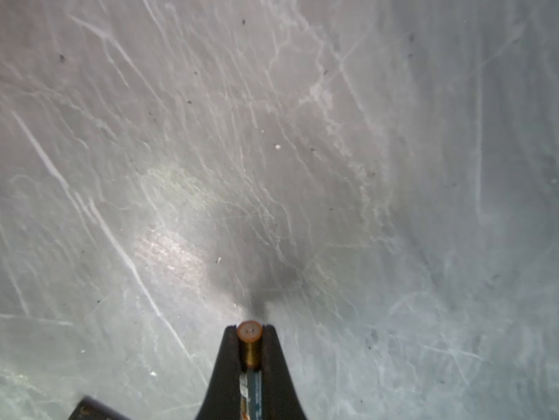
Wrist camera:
From the camera, how far is the held battery at (249, 332)?
86 millimetres
From the camera, how far is the spot at (483, 166)?
104 millimetres
From the camera, how far is the spot at (230, 279)?
107 millimetres
From the camera, how far is the spot at (485, 389)?
136 millimetres
From the camera, how far is the spot at (398, 127)?
97 millimetres
From the camera, how far is the spot at (425, 93)?
95 millimetres
